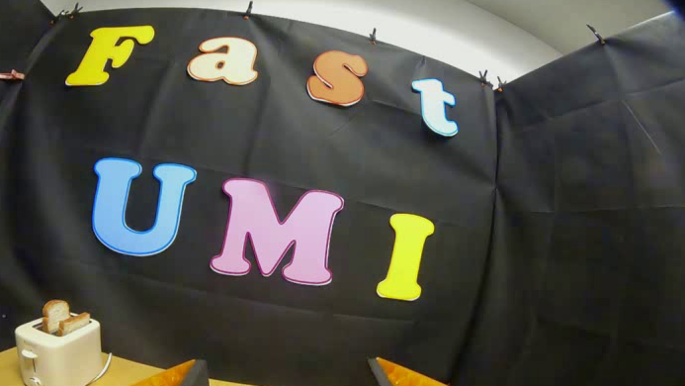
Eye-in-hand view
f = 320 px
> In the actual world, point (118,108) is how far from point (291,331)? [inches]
Approx. 37.7 in
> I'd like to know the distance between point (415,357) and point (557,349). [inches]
Approx. 18.2 in
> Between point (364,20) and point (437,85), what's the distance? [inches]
Approx. 19.7 in
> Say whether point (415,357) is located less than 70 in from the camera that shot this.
Yes
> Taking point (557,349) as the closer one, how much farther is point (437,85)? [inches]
Approx. 20.3 in
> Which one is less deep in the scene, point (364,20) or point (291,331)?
Point (291,331)
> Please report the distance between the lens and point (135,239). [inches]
Approx. 29.8 in
